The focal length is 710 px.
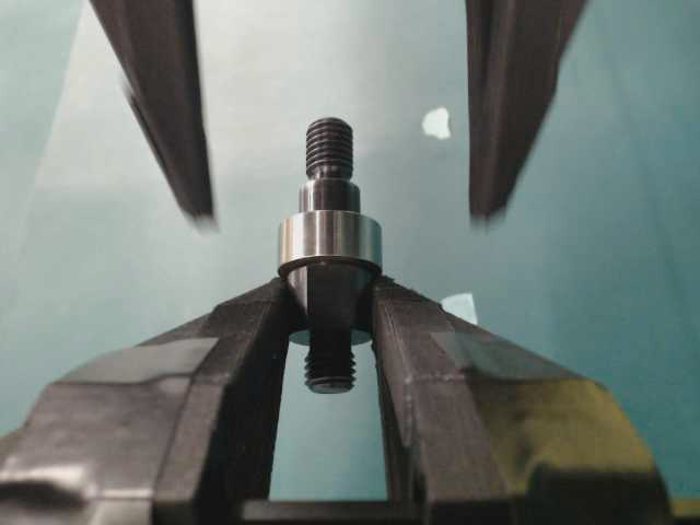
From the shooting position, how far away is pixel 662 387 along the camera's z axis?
8.60 inches

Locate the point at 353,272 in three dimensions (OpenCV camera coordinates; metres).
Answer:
(0.002, 0.000, 0.151)

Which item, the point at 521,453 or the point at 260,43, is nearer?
the point at 521,453

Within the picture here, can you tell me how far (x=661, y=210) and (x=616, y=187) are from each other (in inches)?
0.62

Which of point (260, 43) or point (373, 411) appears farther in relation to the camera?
point (260, 43)

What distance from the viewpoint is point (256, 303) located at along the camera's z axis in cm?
12.5

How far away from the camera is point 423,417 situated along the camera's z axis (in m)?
0.074

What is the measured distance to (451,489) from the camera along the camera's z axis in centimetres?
6.4

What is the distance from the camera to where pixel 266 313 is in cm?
11.8

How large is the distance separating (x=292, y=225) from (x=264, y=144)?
0.122m

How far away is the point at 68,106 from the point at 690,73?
23.7 centimetres

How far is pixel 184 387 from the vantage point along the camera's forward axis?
0.250 feet

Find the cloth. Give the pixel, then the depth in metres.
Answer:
[438,124], 0.256 metres

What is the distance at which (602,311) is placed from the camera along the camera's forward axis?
23.0 cm

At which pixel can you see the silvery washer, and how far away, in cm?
(328, 240), 15.1 cm

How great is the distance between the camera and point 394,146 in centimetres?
25.8

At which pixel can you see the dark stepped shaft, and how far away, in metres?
(329, 196), 0.157 metres

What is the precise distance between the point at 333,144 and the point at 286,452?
0.358 ft

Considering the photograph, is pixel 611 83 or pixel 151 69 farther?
pixel 611 83

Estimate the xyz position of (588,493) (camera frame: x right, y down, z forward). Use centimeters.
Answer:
(2.2, 2.0, 6.3)
